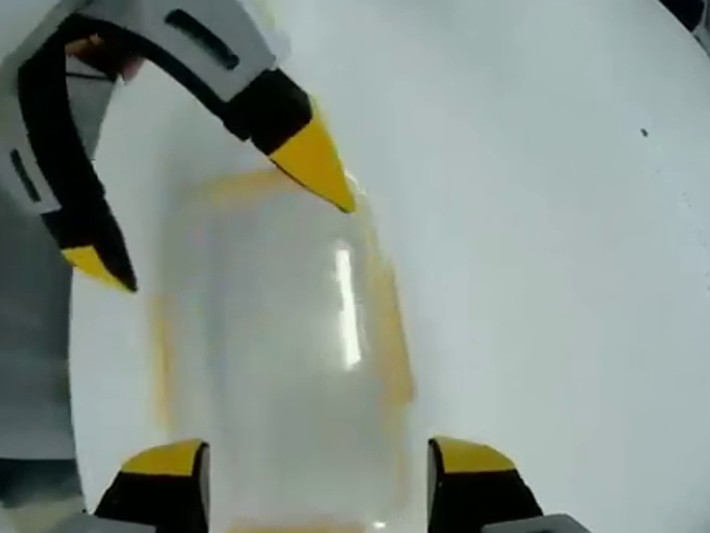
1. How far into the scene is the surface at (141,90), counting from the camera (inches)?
Roughly 12.0 inches.
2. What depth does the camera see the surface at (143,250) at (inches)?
I'd say 9.4 inches.
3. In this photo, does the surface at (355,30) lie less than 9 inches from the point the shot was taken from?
No.
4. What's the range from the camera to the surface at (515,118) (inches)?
10.4 inches, roughly.
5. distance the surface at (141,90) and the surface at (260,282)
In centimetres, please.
About 28.5 centimetres, straight-line.
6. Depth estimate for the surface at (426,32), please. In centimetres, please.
30.6 centimetres from the camera.
